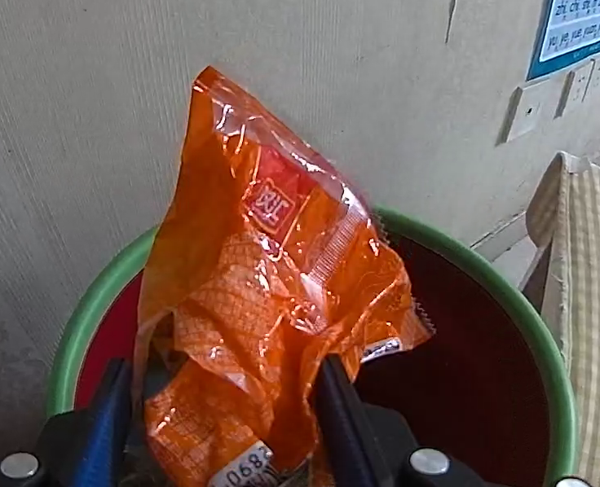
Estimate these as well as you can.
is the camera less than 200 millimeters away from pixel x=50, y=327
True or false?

False.

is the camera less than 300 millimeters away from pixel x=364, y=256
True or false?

True.

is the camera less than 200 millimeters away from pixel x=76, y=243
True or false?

False.

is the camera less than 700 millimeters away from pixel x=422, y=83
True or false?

True.

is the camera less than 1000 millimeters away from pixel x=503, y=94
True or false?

True.

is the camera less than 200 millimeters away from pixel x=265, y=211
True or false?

True.

